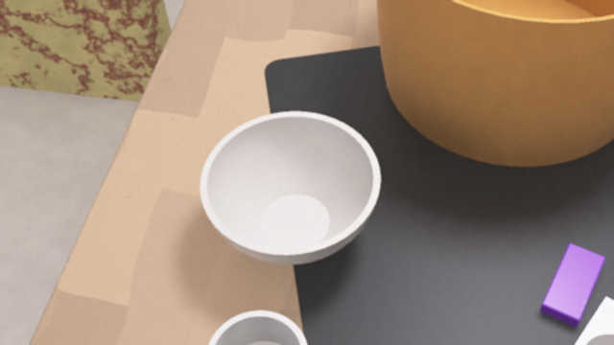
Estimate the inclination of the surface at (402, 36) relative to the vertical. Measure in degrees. 2°
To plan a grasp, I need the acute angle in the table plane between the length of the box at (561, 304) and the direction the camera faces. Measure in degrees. 34°
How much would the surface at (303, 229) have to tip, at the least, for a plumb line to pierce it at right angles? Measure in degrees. 0°
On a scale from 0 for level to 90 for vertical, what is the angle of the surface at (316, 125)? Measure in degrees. 80°
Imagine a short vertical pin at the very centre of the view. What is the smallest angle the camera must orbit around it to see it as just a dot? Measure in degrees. 38°
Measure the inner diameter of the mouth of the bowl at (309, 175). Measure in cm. 10.7 cm
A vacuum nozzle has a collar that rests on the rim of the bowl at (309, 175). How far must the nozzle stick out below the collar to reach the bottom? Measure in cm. 5.0 cm
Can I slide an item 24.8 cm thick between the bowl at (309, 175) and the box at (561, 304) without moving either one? nope
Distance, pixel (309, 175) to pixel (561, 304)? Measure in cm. 18.8 cm
